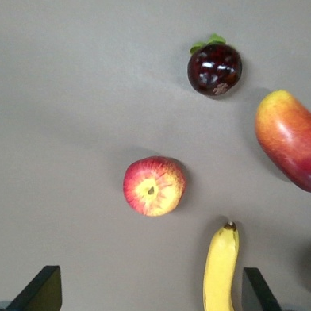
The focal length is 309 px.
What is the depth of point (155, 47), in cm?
38.9
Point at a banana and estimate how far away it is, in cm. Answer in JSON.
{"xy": [223, 289], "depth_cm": 38.3}
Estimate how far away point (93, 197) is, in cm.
44.1
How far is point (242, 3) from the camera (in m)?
0.36
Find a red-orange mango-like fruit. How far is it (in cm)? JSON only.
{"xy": [298, 139], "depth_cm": 31.6}
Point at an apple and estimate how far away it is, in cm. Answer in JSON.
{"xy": [153, 186], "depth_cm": 35.2}
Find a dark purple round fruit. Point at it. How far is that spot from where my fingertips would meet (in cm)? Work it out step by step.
Where the fingertips would meet: pixel (151, 283), depth ~ 16.4 cm
Dark purple round fruit: pixel (214, 69), depth ~ 33.0 cm
Ahead = object depth - fingertip depth = 33.0 - 16.4 = 16.6 cm
Right of the fingertips ~ 5.8 cm
Down from the fingertips ~ -16.7 cm
Total distance = sqrt(ahead**2 + right**2 + down**2) = sqrt(16.6**2 + 5.8**2 + (-16.7)**2) = 24.3 cm
